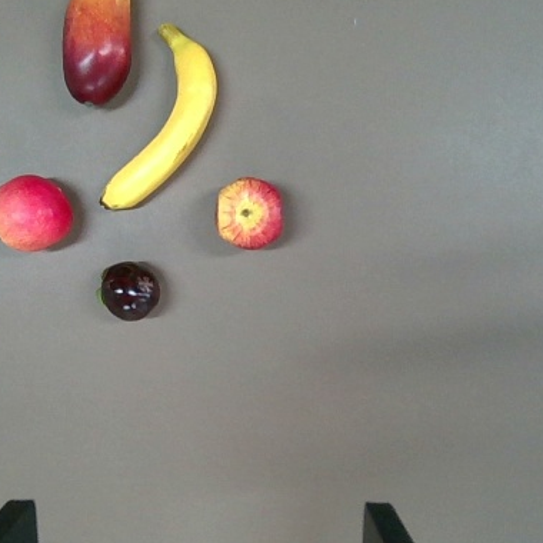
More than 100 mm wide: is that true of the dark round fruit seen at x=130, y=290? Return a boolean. false
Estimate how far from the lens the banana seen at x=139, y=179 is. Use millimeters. 551 mm
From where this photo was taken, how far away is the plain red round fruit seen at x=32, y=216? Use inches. 20.9 in
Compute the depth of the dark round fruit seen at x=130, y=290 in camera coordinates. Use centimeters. 55.5 cm
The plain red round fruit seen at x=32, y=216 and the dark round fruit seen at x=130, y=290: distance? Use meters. 0.117 m
